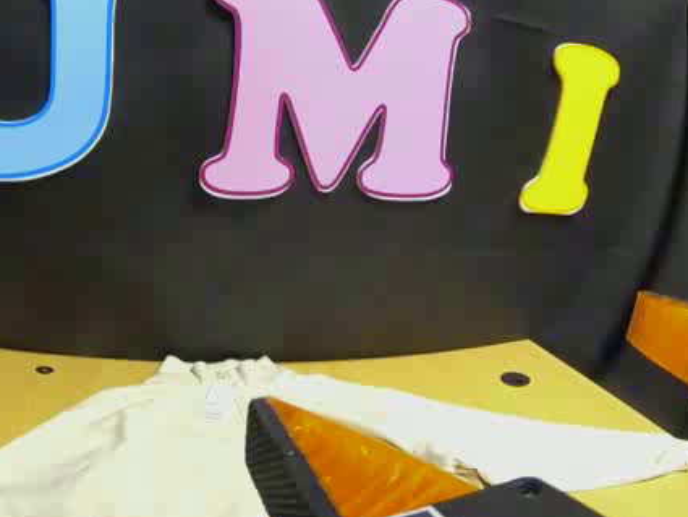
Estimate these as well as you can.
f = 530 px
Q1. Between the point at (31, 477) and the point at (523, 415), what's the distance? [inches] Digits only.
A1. 25.2

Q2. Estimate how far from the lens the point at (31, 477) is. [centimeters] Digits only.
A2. 41.3

